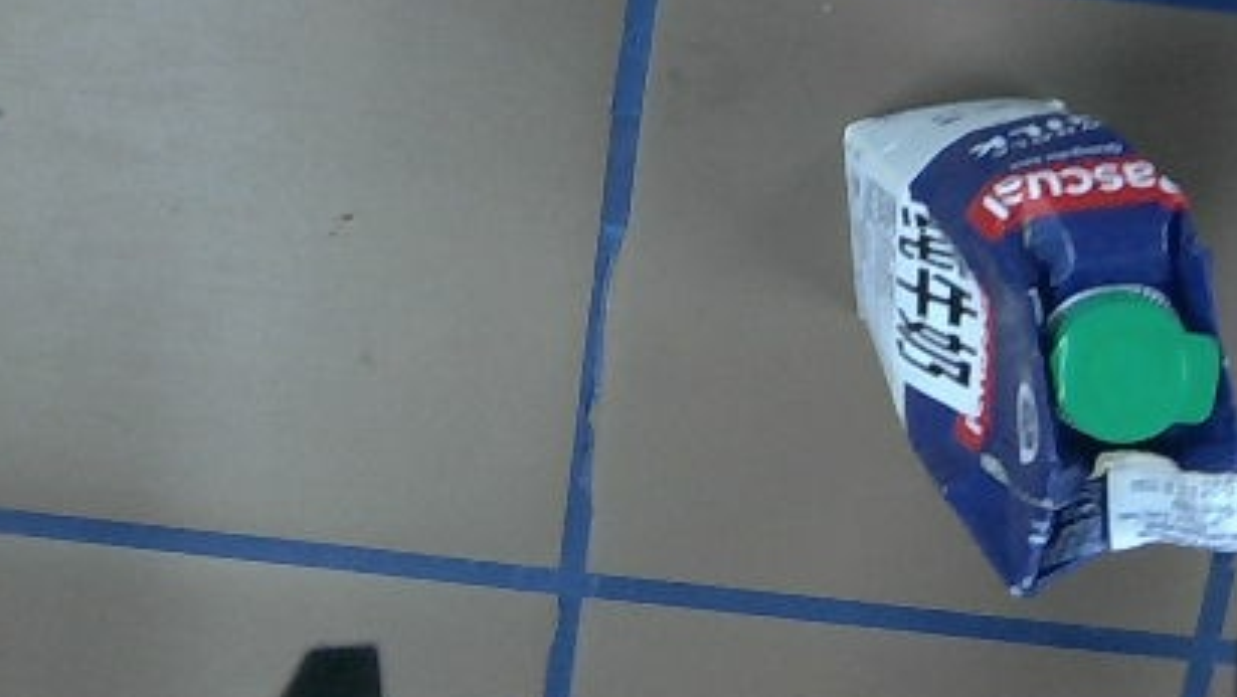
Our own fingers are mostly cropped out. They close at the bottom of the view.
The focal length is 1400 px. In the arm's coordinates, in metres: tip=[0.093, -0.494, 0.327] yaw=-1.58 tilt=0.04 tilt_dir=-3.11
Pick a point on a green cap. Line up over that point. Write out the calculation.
Green cap: pixel (1135, 375)
Going straight down, the gripper lands at: (732, 191)
Gap right in the image ≈ 0.081 m
Gap up in the image ≈ -0.010 m
Image right, in the arm's axes = (cos(yaw), sin(yaw)) = (cos(-1.58), sin(-1.58)) = (-0.009, -1.000)
Image up, in the arm's axes = (-sin(yaw), cos(yaw)) = (1.000, -0.009)
Move = gap right × image right + gap up × image up = 0.081 × (-0.009, -1.000) + (-0.010) × (1.000, -0.009) = (-0.011, -0.081) m
New position = tip + move = (0.093, -0.494) + (-0.011, -0.081) = (0.082, -0.575) m
Distance to move = √((-0.011)² + (-0.081)²) = 0.082 m
Lined up already (within 0.02 m)? 0.082 ≥ 0.02, so no
